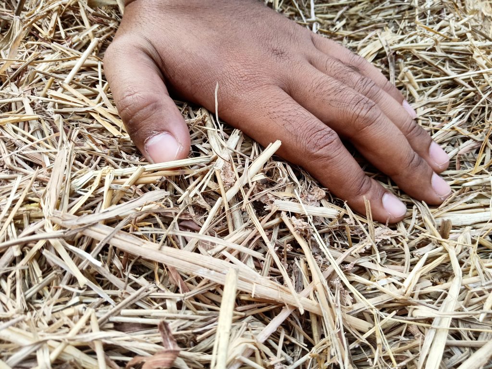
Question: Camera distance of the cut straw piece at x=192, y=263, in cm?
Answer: about 19.0 centimetres

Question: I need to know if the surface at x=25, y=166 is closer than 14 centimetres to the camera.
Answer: no

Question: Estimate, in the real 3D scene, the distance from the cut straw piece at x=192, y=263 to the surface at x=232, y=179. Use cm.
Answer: about 4.9 centimetres

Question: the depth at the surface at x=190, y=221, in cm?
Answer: about 21.0 centimetres

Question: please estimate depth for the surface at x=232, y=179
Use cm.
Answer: about 21.9 centimetres

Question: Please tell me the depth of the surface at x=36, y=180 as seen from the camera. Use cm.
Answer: about 20.7 centimetres

